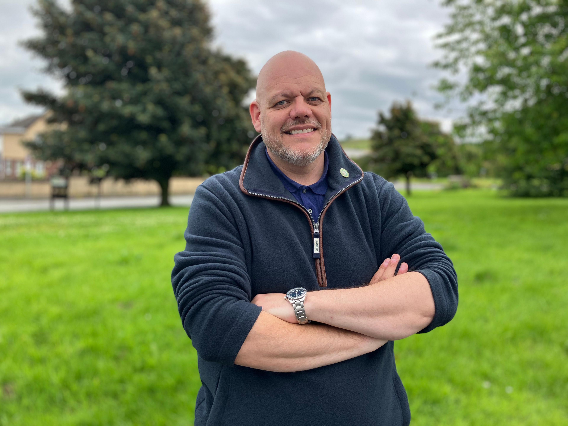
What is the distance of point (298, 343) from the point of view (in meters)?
1.62

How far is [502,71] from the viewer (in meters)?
12.3

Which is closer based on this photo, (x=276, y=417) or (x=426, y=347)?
(x=276, y=417)

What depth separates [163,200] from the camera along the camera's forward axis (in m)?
24.2

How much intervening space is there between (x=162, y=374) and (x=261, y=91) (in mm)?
3007

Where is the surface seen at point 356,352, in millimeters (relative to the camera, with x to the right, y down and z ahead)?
(305, 589, 1702)

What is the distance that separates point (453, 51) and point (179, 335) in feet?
45.1

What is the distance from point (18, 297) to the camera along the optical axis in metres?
5.56

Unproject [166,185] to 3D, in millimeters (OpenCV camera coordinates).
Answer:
(-7098, -1682, 24391)

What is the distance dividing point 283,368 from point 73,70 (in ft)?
78.1

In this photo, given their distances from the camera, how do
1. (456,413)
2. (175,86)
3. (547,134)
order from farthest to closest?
1. (175,86)
2. (547,134)
3. (456,413)

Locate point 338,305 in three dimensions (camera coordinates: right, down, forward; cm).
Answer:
(23, 38, 168)

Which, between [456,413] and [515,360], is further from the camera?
[515,360]

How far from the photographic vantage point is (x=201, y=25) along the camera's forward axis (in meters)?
23.3

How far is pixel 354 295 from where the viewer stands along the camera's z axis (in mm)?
1710

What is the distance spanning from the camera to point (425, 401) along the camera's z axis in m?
3.42

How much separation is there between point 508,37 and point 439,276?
567 inches

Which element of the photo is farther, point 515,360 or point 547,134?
point 547,134

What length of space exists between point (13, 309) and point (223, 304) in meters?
4.86

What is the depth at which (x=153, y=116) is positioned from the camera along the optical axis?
67.0ft

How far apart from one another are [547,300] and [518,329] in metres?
1.19

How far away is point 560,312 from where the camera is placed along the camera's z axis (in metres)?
4.98

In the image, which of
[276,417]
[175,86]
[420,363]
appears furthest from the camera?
[175,86]
